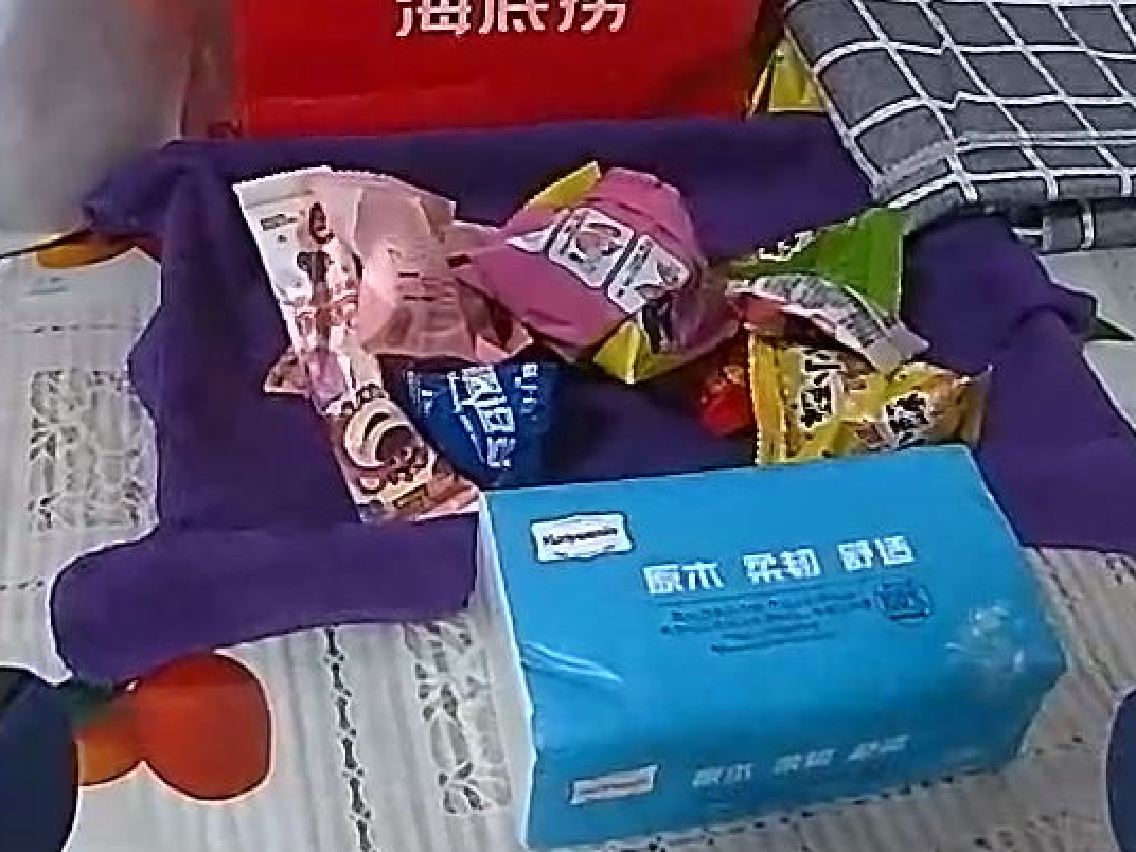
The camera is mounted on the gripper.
Question: Real dimensions only: which is smaller, the grey checked cloth located at (1079, 45) or the blue tissue pack?
Options: the blue tissue pack | the grey checked cloth
Answer: the blue tissue pack

Question: In the camera image, is the blue tissue pack up or down from the grey checked cloth located at (1079, 45)?
Options: down | up
Answer: down

Question: How does the purple cloth located at (255, 543) compare with the grey checked cloth located at (1079, 45) in distance from the camera? Answer farther or closer.
Options: farther | closer
Answer: closer

Question: In the wrist camera's frame, what's the left/right, up/down and forward/back translation from the blue tissue pack located at (715, 647) to the purple cloth located at (255, 543)?
Options: 130 mm to the right, 19 mm up and 40 mm forward | 130 mm to the left, 19 mm up and 40 mm forward
Answer: 130 mm to the left, 19 mm up and 40 mm forward

Question: I need the grey checked cloth located at (1079, 45) at the purple cloth located at (255, 543). Do I move it left or right in the picture?
Options: left | right
Answer: left

